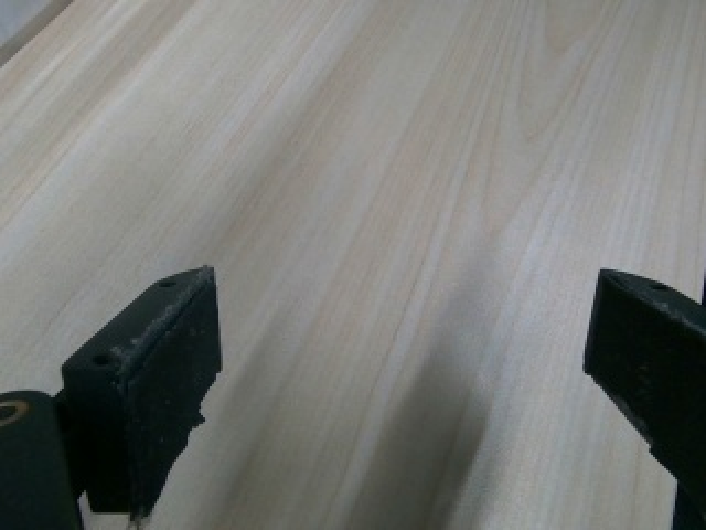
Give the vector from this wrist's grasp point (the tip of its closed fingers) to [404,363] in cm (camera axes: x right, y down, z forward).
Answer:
(0.2, 1.9, 1.5)

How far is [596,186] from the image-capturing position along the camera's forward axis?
0.515ft

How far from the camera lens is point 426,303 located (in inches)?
5.32

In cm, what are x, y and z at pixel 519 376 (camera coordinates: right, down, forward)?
(4.6, 3.1, 13.1)

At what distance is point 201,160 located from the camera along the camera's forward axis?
14.1cm

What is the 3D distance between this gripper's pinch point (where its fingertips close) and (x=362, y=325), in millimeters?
21

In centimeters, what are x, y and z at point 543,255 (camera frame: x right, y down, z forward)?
(5.9, -0.3, 14.6)

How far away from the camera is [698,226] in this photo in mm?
157

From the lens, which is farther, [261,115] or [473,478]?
[261,115]

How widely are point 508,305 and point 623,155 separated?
0.07m

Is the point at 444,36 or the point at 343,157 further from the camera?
the point at 444,36

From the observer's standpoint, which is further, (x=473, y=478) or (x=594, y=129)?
(x=594, y=129)

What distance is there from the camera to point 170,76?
5.86 inches

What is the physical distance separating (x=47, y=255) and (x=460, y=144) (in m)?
0.12

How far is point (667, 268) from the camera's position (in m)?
0.15

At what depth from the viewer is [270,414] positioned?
0.393ft

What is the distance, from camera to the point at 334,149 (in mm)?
148

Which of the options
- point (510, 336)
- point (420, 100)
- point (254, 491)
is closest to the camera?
point (254, 491)

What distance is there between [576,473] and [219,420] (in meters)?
0.09

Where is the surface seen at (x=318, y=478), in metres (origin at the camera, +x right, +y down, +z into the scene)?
(-0.008, 0.052, 0.116)

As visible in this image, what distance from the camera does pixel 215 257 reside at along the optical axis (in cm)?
13.1

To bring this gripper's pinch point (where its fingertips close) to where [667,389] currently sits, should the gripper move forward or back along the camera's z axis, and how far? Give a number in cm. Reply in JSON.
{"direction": "back", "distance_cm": 3.9}

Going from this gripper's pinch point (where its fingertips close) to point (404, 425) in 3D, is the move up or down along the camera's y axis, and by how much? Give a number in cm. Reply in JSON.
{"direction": "down", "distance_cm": 3.4}

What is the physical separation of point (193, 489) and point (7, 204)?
8.9 centimetres

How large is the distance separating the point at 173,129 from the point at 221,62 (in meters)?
0.03

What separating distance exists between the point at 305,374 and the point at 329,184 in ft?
0.18

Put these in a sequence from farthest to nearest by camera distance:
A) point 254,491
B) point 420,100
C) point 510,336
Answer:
point 420,100, point 510,336, point 254,491
